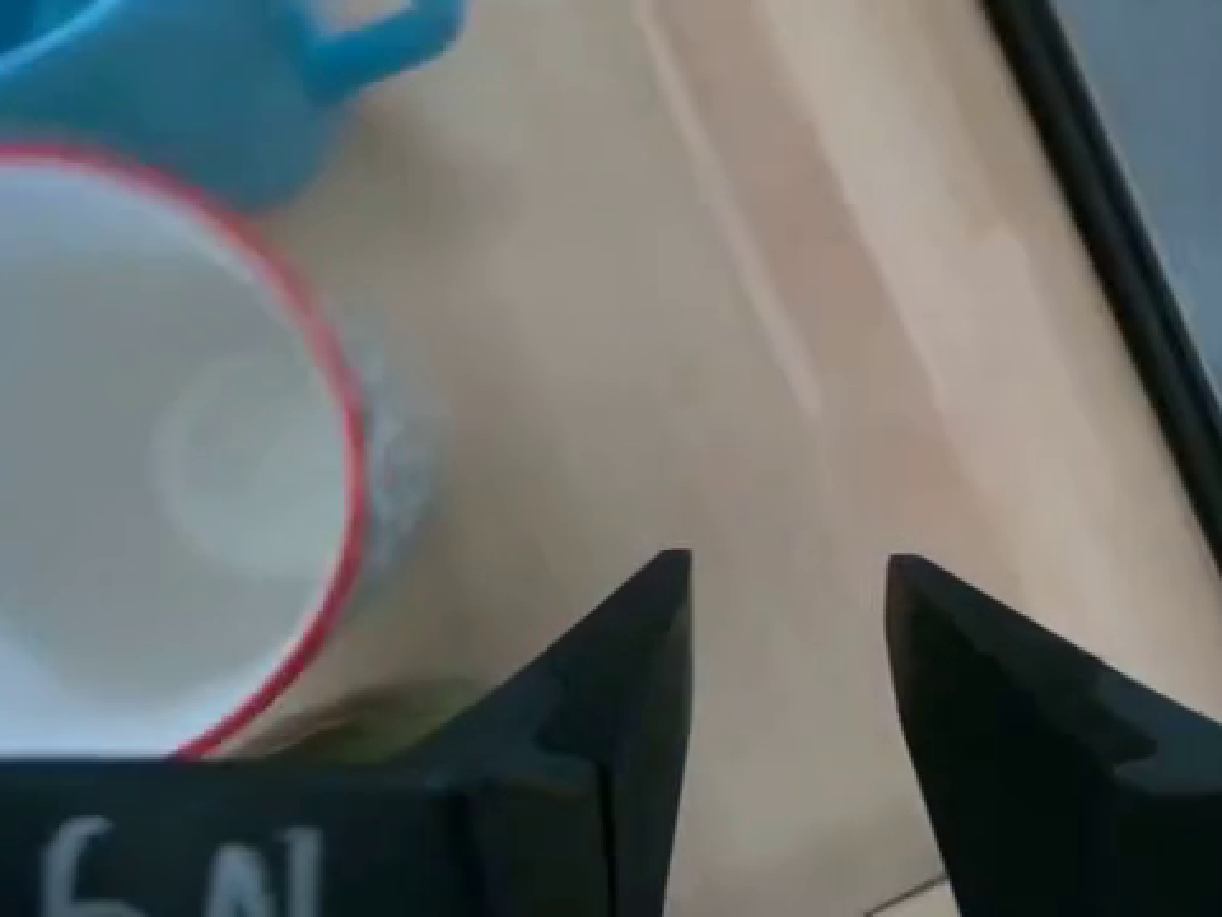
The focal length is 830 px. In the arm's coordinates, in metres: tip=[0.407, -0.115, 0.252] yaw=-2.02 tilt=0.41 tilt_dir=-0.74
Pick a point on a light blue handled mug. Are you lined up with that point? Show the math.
Light blue handled mug: pixel (204, 85)
Spot straight below the gripper: (694, 539)
Offset right in the image ≈ -0.092 m
Offset up in the image ≈ 0.083 m
Image right, in the arm's axes = (cos(yaw), sin(yaw)) = (cos(-2.02), sin(-2.02)) = (-0.434, -0.901)
Image up, in the arm's axes = (-sin(yaw), cos(yaw)) = (0.901, -0.434)
Move = offset right * image right + offset up * image up = -0.092 * (-0.434, -0.901) + 0.083 * (0.901, -0.434) = (0.115, 0.047) m
Goal = tip + move = (0.407, -0.115) + (0.115, 0.047) = (0.522, -0.068) m
Length of the move = sqrt(0.115^2 + 0.047^2) = 0.124 m
Lined up (within 0.02 m)? 0.124 >= 0.02, so no
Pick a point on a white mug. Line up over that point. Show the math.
White mug: pixel (164, 472)
Spot straight below the gripper: (694, 539)
Offset right in the image ≈ -0.083 m
Offset up in the image ≈ 0.016 m
Image right, in the arm's axes = (cos(yaw), sin(yaw)) = (cos(-2.02), sin(-2.02)) = (-0.434, -0.901)
Image up, in the arm's axes = (-sin(yaw), cos(yaw)) = (0.901, -0.434)
Move = offset right * image right + offset up * image up = -0.083 * (-0.434, -0.901) + 0.016 * (0.901, -0.434) = (0.050, 0.068) m
Goal = tip + move = (0.407, -0.115) + (0.050, 0.068) = (0.457, -0.047) m
Length of the move = sqrt(0.050^2 + 0.068^2) = 0.084 m
Lined up to begin with (within 0.02 m)? 0.084 >= 0.02, so no
